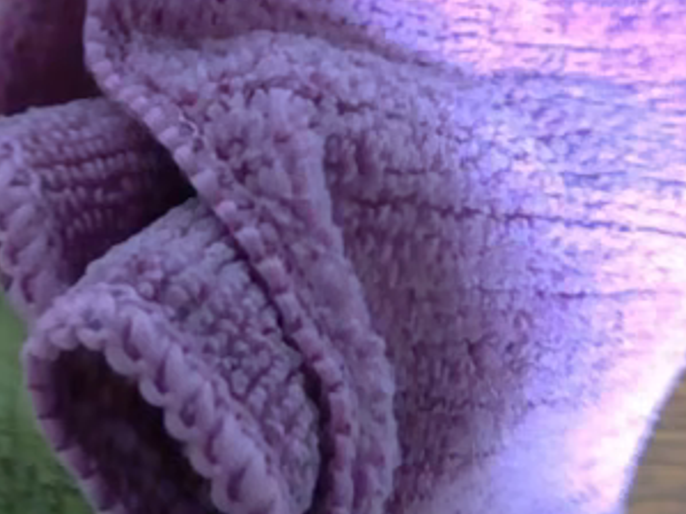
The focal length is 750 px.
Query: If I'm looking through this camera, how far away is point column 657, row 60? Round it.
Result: 16 centimeters
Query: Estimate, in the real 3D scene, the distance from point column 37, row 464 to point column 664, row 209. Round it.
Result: 13 centimeters
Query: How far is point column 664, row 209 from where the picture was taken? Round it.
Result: 15 centimeters
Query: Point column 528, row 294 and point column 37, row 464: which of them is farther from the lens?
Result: point column 528, row 294
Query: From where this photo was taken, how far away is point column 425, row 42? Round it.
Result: 14 centimeters
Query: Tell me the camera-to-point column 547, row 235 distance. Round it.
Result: 14 centimeters
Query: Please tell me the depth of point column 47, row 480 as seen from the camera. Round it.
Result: 10 centimeters
